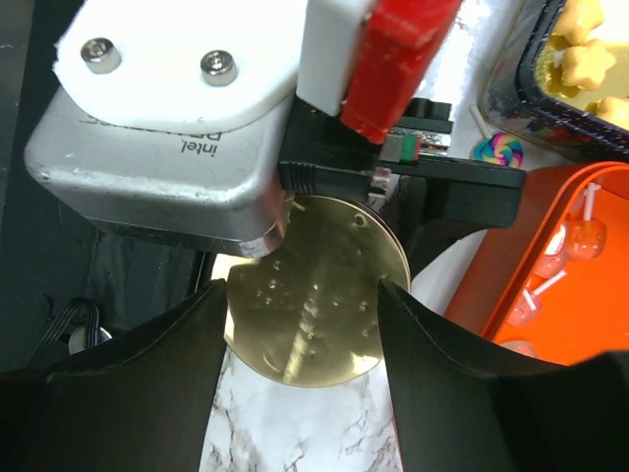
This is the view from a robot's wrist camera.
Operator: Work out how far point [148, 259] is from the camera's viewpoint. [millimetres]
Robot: 234 mm
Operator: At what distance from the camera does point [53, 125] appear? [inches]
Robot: 2.3 in
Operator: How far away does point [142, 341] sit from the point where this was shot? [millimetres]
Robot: 89 mm
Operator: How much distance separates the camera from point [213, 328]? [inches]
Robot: 4.9 in
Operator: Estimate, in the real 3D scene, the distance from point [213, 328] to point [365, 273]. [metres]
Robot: 0.064 m
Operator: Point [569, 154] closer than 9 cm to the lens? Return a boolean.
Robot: false
